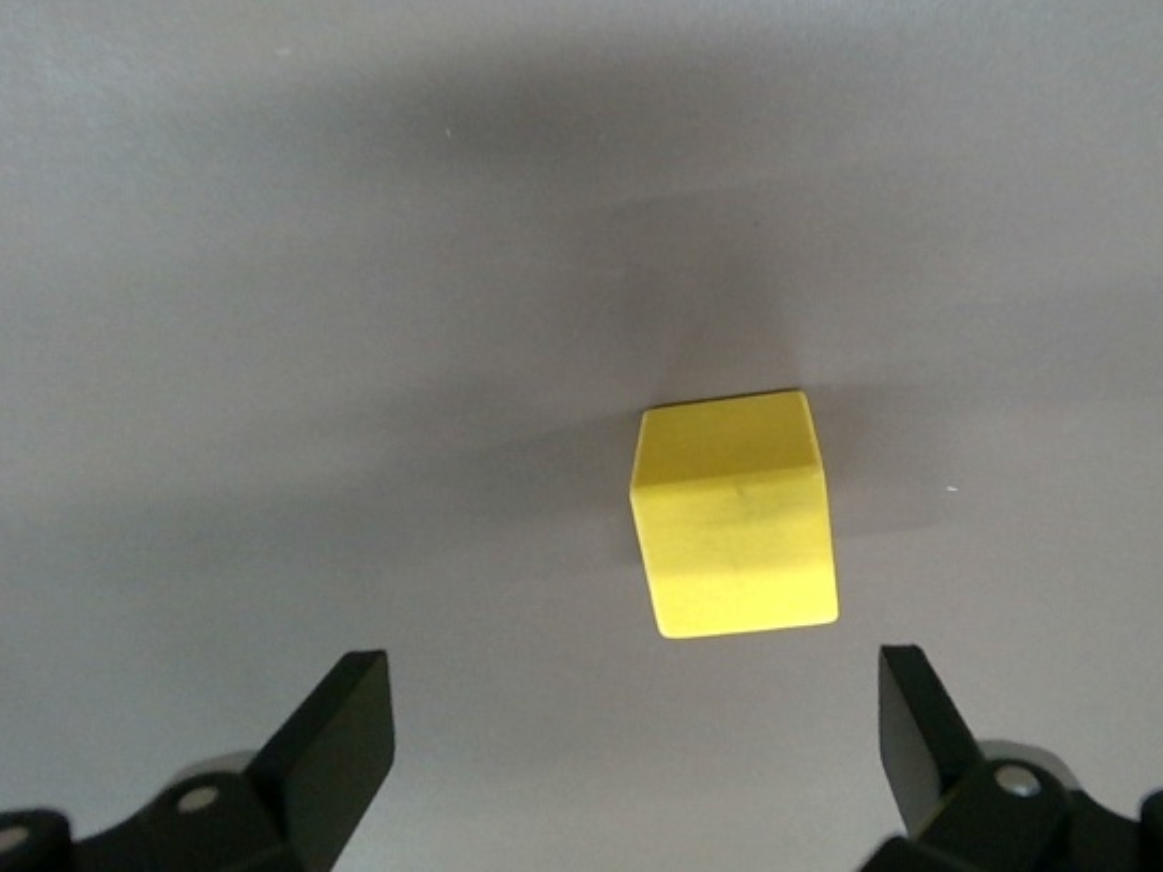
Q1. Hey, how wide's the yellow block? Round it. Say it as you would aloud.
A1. Five centimetres

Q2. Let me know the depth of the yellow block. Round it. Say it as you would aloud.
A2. Twenty centimetres

